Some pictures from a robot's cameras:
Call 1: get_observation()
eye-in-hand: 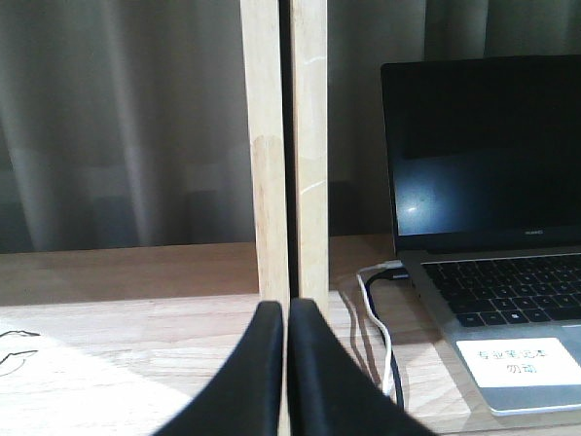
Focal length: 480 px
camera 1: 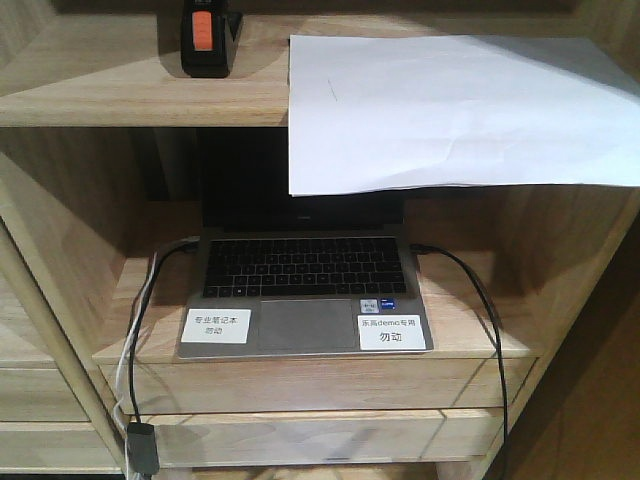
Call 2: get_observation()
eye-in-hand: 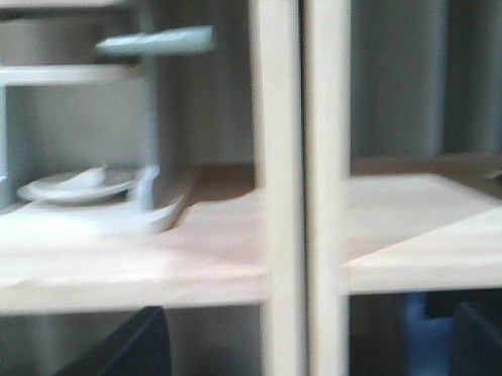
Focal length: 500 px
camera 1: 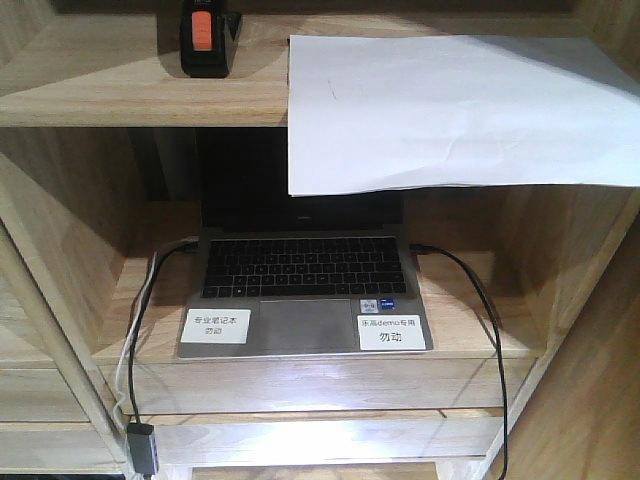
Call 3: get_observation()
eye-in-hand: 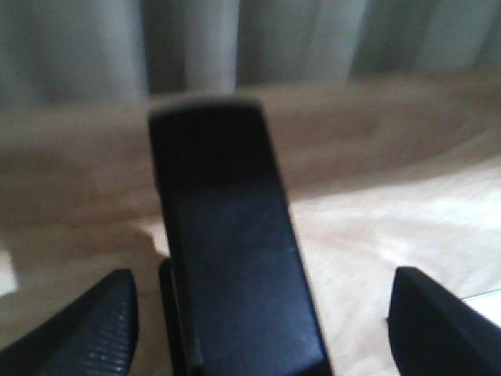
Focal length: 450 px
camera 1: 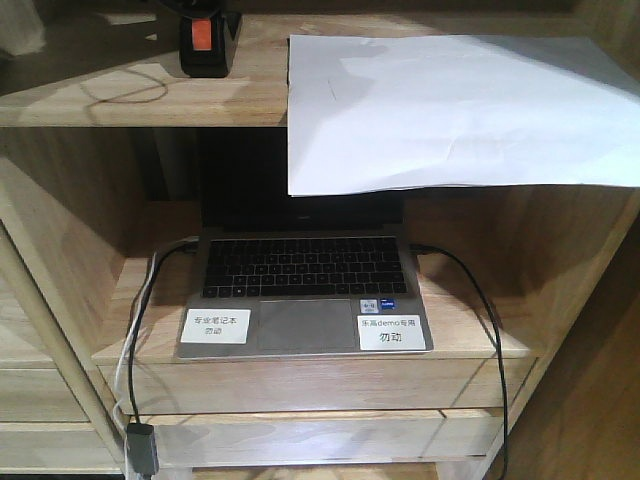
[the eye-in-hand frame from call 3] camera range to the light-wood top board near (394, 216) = 9.2in
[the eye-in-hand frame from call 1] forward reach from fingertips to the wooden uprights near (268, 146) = 5.5in
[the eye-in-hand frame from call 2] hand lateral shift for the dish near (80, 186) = 7.5in left
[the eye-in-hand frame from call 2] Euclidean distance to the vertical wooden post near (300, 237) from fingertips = 5.6in
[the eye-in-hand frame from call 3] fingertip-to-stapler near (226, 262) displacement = 0.5in left; 0.2in up; 0.5in forward
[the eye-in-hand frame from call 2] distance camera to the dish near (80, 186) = 16.5in
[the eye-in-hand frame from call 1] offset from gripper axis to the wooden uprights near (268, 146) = 0.3in left; 0.5in up
